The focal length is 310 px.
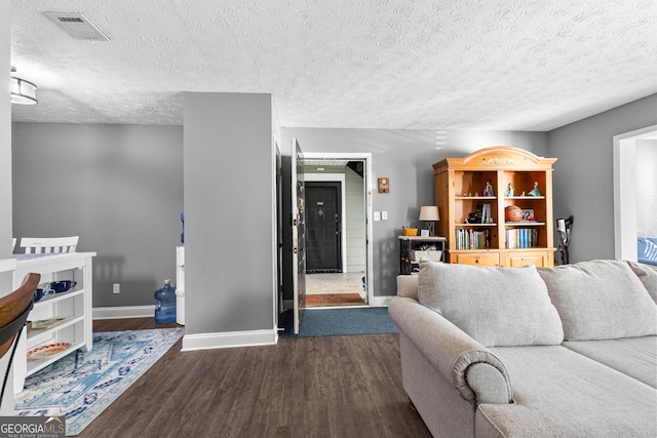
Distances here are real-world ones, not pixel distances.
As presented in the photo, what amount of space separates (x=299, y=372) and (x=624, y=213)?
13.3 feet

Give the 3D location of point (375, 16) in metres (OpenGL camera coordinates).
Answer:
(0.30, 1.29, -1.97)

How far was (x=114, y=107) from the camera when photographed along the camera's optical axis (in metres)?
3.48

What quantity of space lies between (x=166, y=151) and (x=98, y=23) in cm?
225

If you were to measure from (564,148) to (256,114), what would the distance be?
4.29m

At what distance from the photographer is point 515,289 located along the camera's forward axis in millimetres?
1716

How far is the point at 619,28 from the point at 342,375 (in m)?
3.15

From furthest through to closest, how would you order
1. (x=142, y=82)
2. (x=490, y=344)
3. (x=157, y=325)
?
(x=157, y=325)
(x=142, y=82)
(x=490, y=344)

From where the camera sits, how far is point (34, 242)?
3035 mm

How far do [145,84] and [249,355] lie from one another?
2.70 m

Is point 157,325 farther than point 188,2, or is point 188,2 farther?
point 157,325

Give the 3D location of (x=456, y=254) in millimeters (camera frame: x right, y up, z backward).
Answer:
(1687, -474, -4098)

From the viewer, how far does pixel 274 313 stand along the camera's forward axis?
3184 millimetres

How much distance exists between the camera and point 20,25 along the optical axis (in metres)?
2.00

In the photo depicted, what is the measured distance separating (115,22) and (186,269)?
6.67 feet

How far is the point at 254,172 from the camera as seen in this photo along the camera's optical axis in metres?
3.11

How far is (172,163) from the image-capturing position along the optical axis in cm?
413

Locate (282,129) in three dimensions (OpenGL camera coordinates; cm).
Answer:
(-64, 125, -435)

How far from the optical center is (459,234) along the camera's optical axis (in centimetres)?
423

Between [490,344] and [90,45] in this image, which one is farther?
[90,45]

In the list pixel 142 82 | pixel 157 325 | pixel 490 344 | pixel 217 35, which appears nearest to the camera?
pixel 490 344

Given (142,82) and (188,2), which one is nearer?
(188,2)

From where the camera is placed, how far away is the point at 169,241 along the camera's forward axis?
13.5 feet
